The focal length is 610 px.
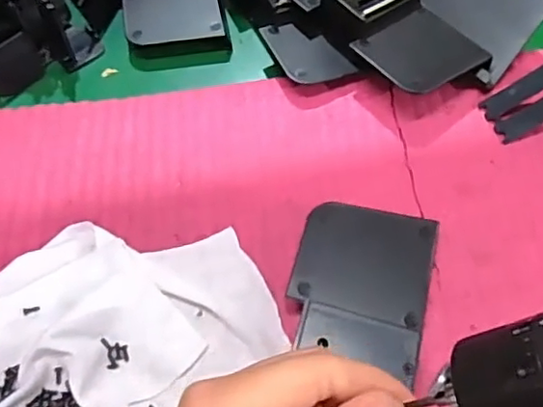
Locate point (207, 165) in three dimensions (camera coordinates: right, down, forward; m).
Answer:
(-0.040, -0.025, 0.387)

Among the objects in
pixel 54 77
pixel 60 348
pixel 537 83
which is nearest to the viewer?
pixel 60 348

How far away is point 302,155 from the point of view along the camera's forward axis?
386mm

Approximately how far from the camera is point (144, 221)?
37.0 cm

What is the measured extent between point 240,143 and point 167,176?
5.1 centimetres

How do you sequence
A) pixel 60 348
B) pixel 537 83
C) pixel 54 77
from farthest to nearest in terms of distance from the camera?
pixel 54 77, pixel 537 83, pixel 60 348

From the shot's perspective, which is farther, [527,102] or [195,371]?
[527,102]

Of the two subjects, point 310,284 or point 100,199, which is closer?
point 310,284

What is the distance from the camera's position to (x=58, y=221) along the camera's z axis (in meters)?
0.376

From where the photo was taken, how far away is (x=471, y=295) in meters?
0.335

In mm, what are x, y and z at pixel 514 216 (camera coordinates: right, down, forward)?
(142, 7, 352)

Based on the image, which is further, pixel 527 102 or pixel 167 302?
pixel 527 102

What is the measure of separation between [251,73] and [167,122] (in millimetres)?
69

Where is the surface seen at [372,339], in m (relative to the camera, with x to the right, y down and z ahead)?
(0.049, 0.065, 0.304)

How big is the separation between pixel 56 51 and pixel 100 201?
0.441 ft

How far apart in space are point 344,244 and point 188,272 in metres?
0.088

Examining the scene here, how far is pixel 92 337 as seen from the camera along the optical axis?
1.082ft

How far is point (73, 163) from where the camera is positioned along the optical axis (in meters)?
0.390

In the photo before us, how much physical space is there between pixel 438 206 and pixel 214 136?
148 millimetres

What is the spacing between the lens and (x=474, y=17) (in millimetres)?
399

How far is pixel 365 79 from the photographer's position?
0.402 metres

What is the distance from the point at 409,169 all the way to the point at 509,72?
0.354 feet

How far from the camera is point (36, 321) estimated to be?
1.121ft
